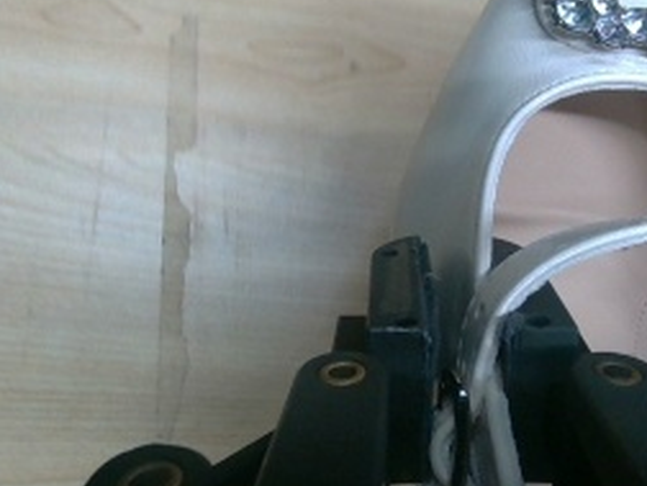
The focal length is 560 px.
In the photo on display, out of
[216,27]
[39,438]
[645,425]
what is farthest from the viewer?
[216,27]

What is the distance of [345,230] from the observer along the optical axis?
0.201 m

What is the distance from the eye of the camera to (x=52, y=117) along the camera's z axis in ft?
0.651

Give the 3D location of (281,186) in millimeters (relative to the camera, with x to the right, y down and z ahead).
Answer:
(-14, -20, 203)

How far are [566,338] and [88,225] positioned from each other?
15.8 centimetres

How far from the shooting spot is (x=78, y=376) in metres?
0.173

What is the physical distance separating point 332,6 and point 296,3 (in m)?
0.014

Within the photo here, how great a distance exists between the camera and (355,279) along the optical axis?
0.196m

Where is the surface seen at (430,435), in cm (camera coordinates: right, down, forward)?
(1.5, 2.8, 7.8)

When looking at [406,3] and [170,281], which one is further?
[406,3]

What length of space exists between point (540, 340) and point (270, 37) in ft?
0.591

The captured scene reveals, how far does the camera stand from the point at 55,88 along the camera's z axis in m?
0.202

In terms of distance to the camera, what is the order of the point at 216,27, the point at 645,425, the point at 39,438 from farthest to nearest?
1. the point at 216,27
2. the point at 39,438
3. the point at 645,425

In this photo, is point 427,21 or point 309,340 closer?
point 309,340

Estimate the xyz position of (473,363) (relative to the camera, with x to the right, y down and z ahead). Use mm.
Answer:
(23, 18, 81)

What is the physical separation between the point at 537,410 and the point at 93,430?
138 millimetres

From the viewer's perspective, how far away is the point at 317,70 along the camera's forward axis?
0.722ft

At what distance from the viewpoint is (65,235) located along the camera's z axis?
0.186 metres

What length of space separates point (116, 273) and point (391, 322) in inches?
5.05

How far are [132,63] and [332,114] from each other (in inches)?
2.85

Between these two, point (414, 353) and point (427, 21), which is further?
point (427, 21)

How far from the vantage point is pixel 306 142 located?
0.210 metres

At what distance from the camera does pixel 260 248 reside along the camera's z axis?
194 mm
